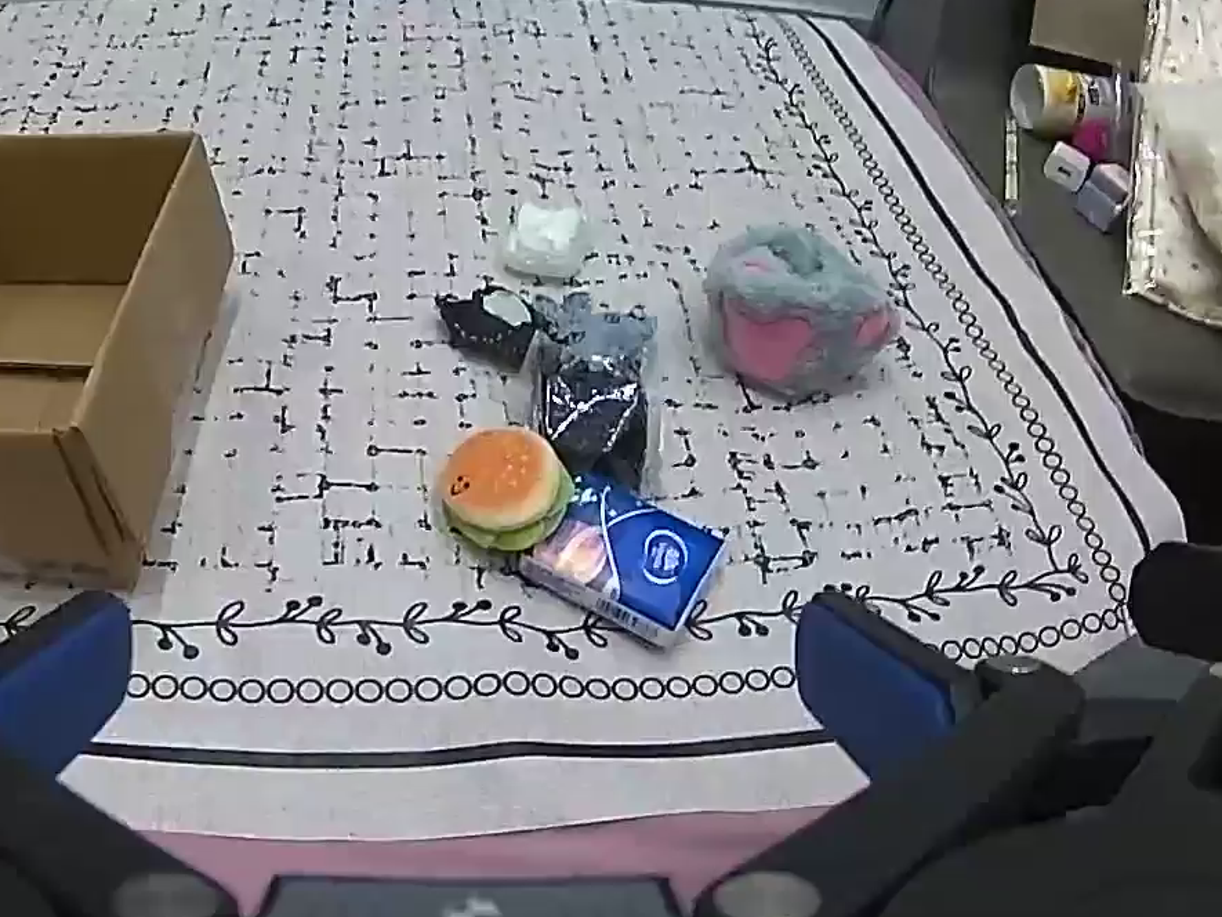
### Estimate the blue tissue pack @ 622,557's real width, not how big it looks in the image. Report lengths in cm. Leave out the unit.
6.7

